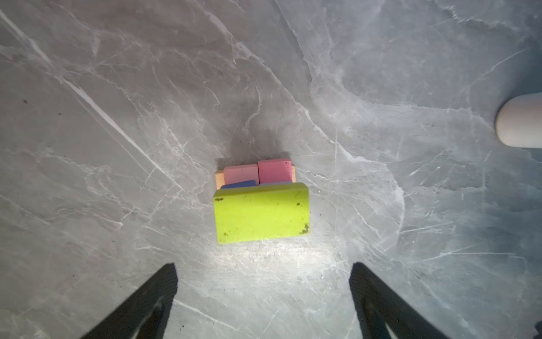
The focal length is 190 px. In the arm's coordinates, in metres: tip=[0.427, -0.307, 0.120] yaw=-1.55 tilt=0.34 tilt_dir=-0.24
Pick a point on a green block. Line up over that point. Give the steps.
Green block: pixel (261, 213)
Spot straight below the gripper: (258, 243)
Gap right in the image ≈ 0.002 m
Gap up in the image ≈ 0.020 m
Image right, in the arm's axes = (cos(yaw), sin(yaw)) = (cos(-1.55), sin(-1.55)) = (0.021, -1.000)
Image up, in the arm's axes = (-sin(yaw), cos(yaw)) = (1.000, 0.021)
Move = gap right × image right + gap up × image up = 0.002 × (0.021, -1.000) + 0.020 × (1.000, 0.021) = (0.020, -0.002) m
Goal = tip + move = (0.427, -0.307) + (0.020, -0.002) = (0.447, -0.309) m
Length of the move = √(0.020² + (-0.002)²) = 0.02010 m
Lined up before the move (within 0.02 m)? 0.02010 ≥ 0.02, so no
